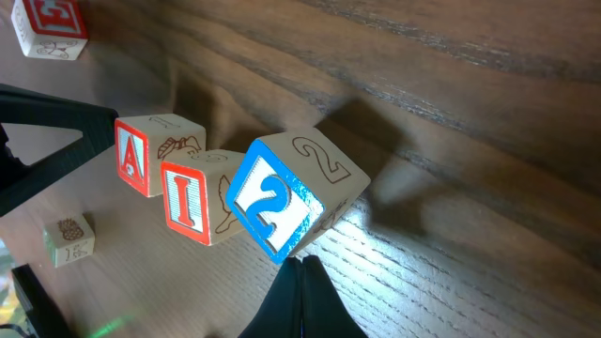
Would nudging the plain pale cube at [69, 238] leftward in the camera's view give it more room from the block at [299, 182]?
yes
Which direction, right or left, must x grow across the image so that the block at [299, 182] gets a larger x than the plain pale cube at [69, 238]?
right
